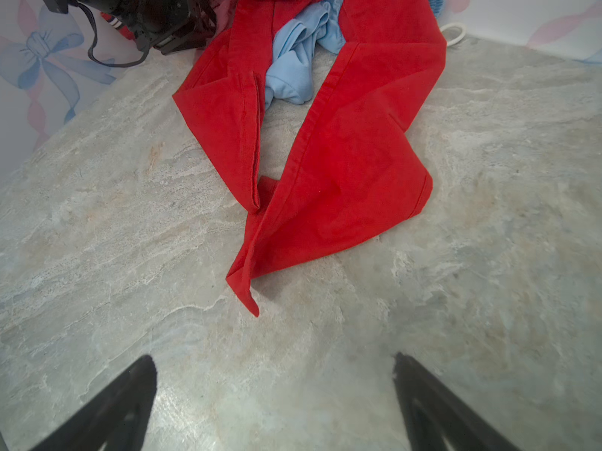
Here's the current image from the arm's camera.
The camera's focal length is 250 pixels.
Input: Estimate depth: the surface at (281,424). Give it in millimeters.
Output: approximately 217 mm
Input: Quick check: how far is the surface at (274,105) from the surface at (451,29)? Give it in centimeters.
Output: approximately 27.5 cm
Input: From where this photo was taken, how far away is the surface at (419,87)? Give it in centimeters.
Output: approximately 28.8 cm
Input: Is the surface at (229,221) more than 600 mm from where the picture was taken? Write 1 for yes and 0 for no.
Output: 0
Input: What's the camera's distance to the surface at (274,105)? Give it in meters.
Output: approximately 0.363 m
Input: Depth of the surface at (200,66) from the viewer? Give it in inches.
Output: approximately 13.6 in
